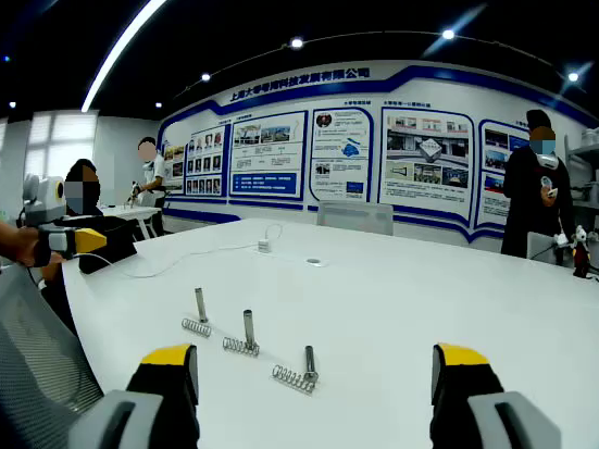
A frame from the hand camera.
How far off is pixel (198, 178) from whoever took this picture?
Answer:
3.5 m
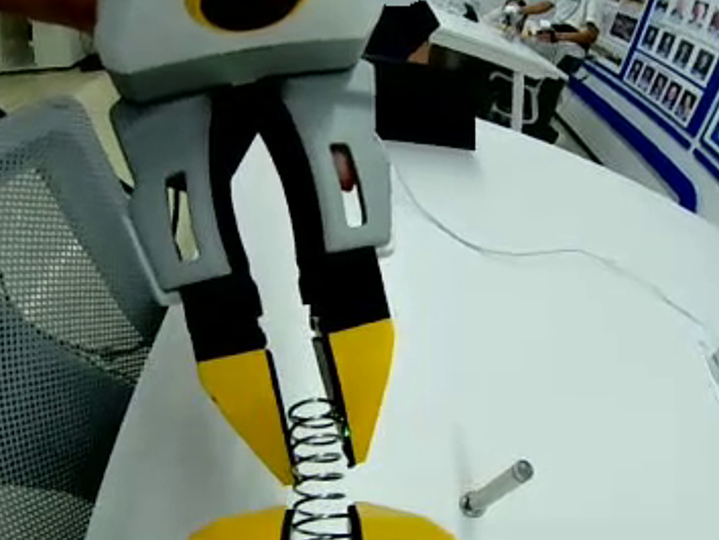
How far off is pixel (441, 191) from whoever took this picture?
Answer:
0.5 m
